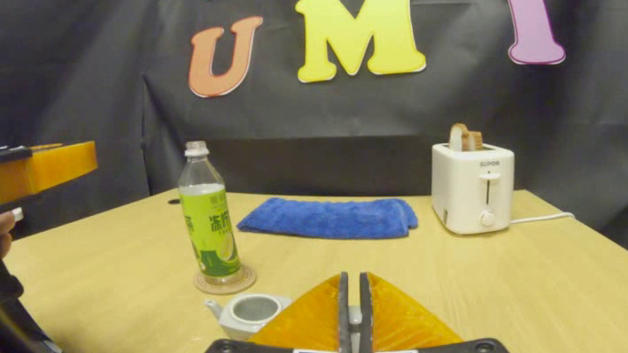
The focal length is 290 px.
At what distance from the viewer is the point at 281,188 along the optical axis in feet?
3.054

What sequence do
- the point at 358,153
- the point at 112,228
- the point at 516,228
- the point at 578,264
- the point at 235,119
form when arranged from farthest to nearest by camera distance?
the point at 235,119, the point at 358,153, the point at 112,228, the point at 516,228, the point at 578,264

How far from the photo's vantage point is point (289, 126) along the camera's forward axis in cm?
86.2

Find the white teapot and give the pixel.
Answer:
(248,313)

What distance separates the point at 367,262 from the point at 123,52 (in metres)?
1.216

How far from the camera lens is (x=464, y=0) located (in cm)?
55.4

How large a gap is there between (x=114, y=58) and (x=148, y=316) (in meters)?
1.095

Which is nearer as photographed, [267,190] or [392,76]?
[392,76]

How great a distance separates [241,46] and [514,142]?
0.907 m

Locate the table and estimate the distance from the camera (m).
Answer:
(540, 302), 0.226 m

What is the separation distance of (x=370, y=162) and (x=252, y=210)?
13.79 inches

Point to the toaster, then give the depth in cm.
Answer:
(472, 187), 44.5 cm

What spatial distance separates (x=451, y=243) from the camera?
0.446 metres

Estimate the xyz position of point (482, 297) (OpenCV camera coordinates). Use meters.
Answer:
(0.195, 0.168, 0.278)

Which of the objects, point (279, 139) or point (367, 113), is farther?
point (279, 139)

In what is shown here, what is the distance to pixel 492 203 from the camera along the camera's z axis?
1.435ft

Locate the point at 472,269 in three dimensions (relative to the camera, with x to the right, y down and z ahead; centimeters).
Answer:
(22.1, 15.3, 35.0)

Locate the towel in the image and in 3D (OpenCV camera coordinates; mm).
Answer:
[329, 218], at (34, 100, 619)

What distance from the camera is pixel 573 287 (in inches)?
8.76

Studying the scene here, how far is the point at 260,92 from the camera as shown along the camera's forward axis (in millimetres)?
880

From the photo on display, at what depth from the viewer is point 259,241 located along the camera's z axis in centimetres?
54.3

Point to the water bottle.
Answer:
[209,218]
